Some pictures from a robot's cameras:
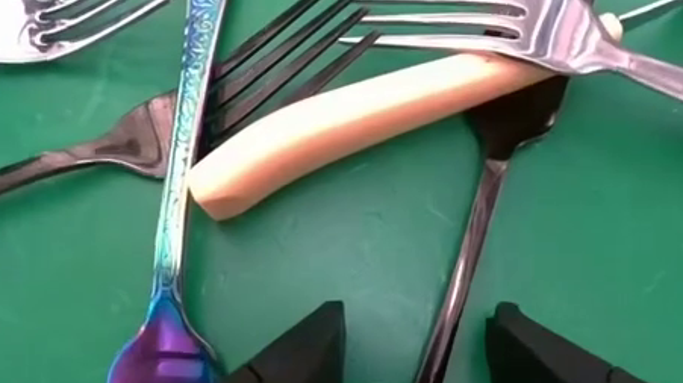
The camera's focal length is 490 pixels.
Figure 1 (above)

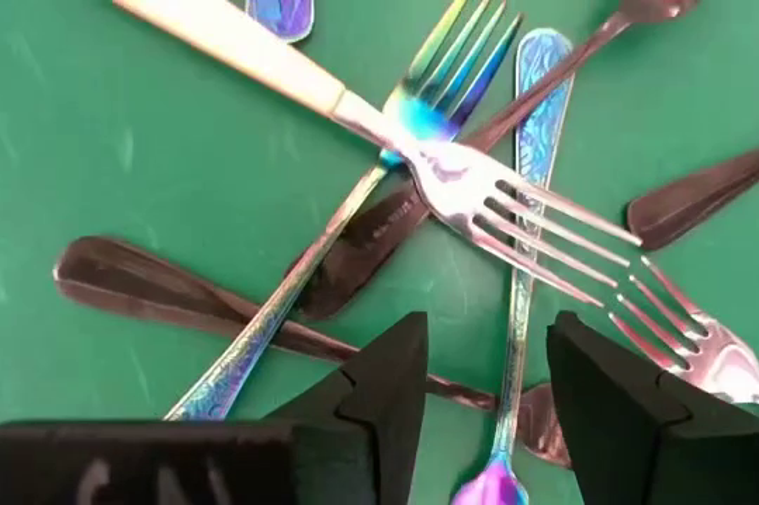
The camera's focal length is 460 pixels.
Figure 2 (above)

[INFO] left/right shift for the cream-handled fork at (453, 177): Left 0.3 in.
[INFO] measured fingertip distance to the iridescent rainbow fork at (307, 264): 2.4 in.
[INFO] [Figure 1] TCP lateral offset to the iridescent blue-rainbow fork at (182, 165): Left 2.1 in.
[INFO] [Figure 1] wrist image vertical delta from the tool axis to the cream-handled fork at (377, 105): Up 1.8 in.
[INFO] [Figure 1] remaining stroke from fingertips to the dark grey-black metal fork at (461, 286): 0.2 in.
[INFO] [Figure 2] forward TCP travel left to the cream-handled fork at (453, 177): 1.9 in.
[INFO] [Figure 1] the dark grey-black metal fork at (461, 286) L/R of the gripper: Right.
